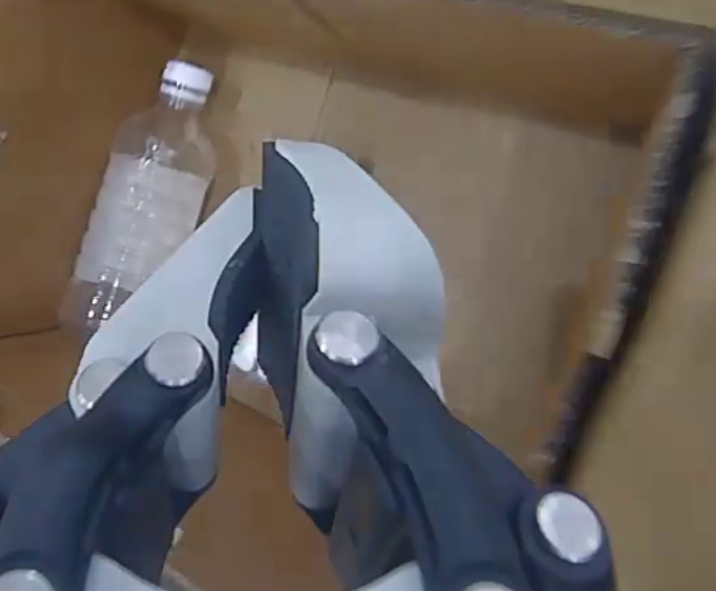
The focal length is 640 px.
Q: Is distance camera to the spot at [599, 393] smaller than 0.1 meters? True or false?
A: false
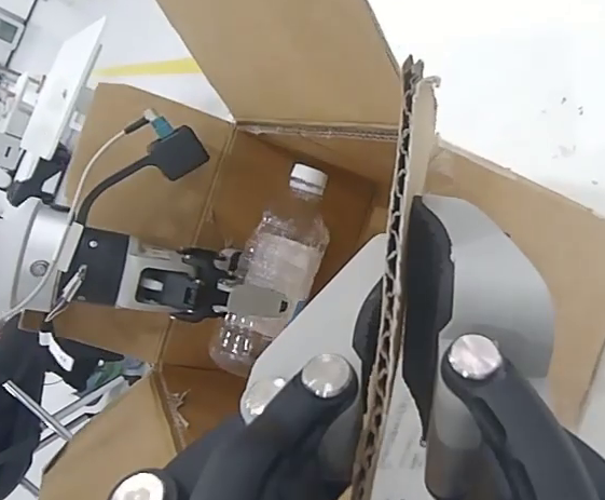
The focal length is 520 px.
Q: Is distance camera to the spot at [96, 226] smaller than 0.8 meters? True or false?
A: true
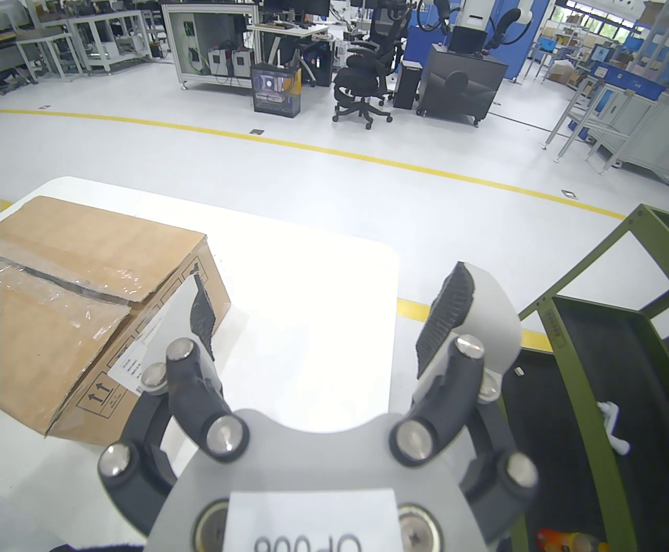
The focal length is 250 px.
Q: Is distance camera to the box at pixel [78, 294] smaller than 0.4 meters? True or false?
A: true
